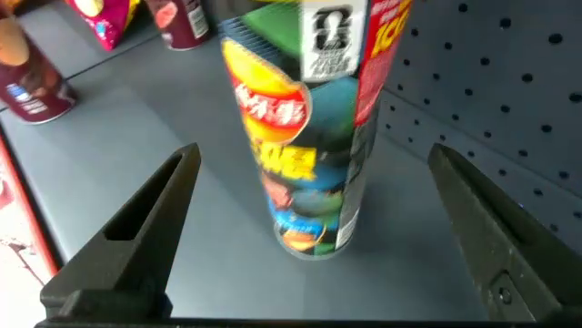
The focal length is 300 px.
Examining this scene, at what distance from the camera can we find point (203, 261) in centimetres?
23.8

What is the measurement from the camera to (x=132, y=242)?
75mm

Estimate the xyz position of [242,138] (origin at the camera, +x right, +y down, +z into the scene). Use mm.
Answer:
(-52, -28, 315)

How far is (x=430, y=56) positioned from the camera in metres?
0.226

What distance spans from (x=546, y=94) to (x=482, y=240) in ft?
0.484

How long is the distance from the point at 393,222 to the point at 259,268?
0.378 feet

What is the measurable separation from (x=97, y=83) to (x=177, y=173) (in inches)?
14.44

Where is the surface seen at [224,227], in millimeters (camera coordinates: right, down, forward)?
(-58, 53, 255)

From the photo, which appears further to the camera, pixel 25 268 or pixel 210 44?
pixel 210 44

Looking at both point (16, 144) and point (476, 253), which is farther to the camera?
point (16, 144)

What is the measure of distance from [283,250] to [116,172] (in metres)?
0.185

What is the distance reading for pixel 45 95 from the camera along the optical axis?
32.6 cm

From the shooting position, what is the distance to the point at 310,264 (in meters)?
0.233

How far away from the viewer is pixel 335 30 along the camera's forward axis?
79 mm

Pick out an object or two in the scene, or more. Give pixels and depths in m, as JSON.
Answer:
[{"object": "blue can", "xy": [313, 137], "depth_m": 0.113}]

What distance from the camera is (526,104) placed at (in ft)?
0.627

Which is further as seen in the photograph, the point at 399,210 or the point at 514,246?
the point at 399,210

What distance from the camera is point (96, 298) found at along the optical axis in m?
0.062
